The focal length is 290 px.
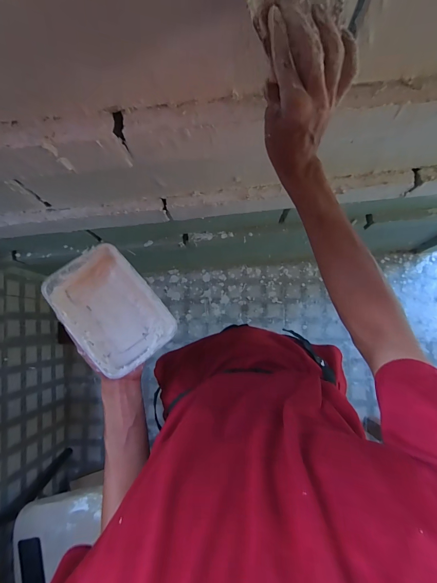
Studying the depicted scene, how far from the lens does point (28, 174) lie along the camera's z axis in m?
0.535

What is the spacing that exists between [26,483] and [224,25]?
1.509 metres

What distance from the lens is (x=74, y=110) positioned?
45.1cm

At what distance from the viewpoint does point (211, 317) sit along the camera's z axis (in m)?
1.508

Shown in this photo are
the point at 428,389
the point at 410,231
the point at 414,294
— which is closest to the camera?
the point at 428,389

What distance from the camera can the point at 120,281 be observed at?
1.444 ft

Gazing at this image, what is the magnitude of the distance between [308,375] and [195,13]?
1.569 ft

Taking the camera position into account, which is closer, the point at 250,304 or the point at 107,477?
the point at 107,477

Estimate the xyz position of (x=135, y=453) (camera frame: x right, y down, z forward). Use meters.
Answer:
(-0.118, 0.232, 0.421)

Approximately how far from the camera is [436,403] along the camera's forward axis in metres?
0.264

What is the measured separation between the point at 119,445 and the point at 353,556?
33.0cm

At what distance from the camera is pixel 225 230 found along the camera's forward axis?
1.010 metres

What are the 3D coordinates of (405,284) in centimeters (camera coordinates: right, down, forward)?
(96.2, -3.6, 150.9)

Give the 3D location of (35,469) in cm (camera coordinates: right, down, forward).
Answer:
(-74.7, 72.6, 120.2)

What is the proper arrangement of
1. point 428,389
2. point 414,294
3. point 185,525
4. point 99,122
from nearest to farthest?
1. point 185,525
2. point 428,389
3. point 99,122
4. point 414,294

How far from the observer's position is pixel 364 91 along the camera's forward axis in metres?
0.438

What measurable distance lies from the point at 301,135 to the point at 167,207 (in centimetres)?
47.4

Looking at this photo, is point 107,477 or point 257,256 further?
point 257,256

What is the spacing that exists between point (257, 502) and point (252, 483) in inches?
0.75

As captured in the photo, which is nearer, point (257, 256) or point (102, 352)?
point (102, 352)

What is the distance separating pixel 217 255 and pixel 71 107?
111.5 centimetres

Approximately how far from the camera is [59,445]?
54.02 inches

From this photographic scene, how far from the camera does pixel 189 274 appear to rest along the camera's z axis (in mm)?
1557
